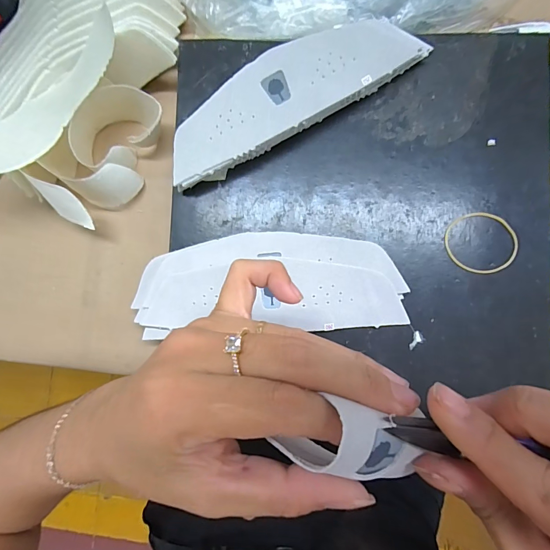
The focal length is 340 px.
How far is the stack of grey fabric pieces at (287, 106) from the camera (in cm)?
26.9
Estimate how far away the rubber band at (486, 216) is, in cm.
26.2
